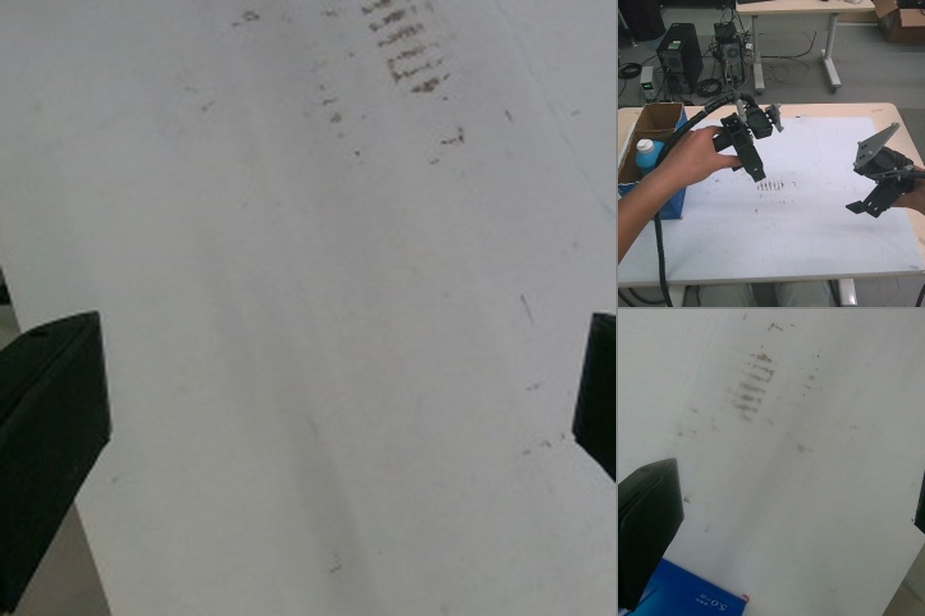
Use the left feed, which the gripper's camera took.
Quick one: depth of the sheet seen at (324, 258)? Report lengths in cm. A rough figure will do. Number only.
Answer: 28
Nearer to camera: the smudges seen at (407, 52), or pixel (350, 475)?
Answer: pixel (350, 475)
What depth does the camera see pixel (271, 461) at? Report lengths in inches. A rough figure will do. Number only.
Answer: 10
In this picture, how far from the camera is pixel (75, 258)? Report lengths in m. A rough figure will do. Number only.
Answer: 0.27
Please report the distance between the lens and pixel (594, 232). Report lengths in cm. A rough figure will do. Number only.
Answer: 30
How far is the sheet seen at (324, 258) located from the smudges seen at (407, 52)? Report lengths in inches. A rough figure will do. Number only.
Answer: 5
